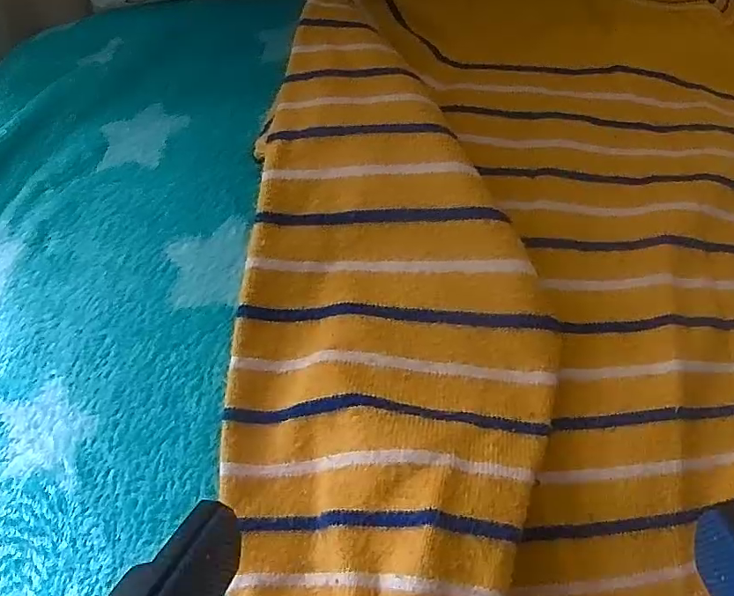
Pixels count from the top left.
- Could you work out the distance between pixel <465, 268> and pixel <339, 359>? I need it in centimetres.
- ~5.8 cm.
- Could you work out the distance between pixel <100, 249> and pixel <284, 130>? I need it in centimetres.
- ~10.5 cm.
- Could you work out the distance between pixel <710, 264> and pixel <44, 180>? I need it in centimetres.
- ~34.9 cm.
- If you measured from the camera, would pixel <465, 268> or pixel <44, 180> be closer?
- Pixel <465, 268>.
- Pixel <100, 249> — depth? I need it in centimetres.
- ~24.1 cm.
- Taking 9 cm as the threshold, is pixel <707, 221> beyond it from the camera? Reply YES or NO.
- YES.
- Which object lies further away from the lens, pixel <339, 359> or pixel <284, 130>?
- Pixel <284, 130>.
